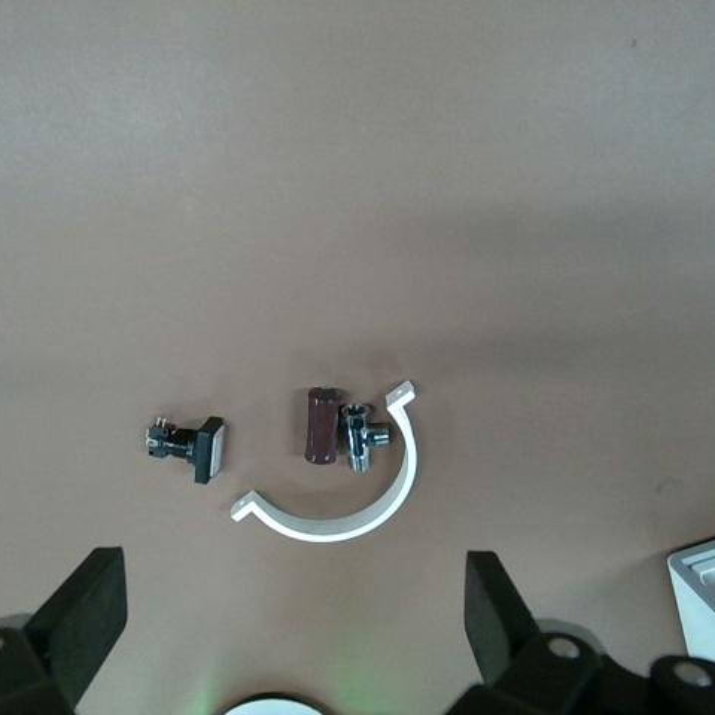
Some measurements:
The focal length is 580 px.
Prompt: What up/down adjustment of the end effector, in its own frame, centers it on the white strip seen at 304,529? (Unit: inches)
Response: 4.8 inches down

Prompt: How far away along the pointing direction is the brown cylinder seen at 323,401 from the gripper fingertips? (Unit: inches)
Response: roughly 12.4 inches

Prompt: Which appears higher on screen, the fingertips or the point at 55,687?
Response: the fingertips

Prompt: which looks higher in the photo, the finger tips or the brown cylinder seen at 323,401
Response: the brown cylinder seen at 323,401

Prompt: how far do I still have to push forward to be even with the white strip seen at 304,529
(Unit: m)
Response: roughly 0.357 meters

